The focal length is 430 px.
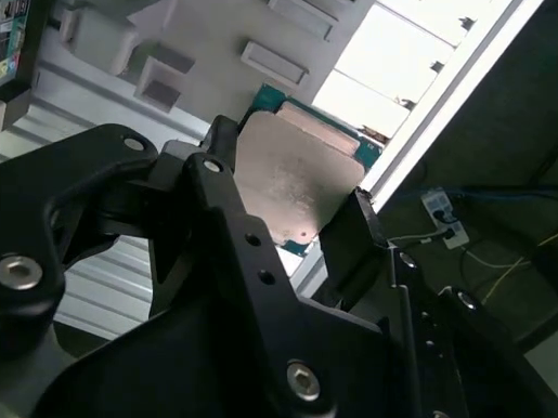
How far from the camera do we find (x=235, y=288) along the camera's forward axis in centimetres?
7.3

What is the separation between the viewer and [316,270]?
50.1cm

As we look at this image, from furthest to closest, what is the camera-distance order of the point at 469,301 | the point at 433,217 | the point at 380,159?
the point at 433,217 > the point at 380,159 > the point at 469,301

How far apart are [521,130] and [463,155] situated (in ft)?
0.563

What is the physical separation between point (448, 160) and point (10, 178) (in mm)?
1371

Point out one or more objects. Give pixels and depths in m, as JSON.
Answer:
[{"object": "cpu", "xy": [300, 179], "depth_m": 0.143}]

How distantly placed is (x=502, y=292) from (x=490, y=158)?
57.3 centimetres

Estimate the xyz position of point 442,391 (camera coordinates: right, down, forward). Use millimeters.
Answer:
(28, 32, 77)

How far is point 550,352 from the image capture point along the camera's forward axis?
5.554ft

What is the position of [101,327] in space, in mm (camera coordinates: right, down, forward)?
(-236, 158, 563)

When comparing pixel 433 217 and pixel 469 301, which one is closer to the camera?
pixel 469 301

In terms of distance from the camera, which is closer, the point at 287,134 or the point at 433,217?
the point at 287,134

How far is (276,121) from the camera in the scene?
0.132 metres

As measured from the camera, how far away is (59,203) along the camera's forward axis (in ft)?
0.245

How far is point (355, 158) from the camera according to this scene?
0.141m

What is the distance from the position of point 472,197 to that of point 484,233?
16.1 centimetres

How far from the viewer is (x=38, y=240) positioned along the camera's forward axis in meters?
0.065

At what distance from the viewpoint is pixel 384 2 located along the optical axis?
34.5 centimetres
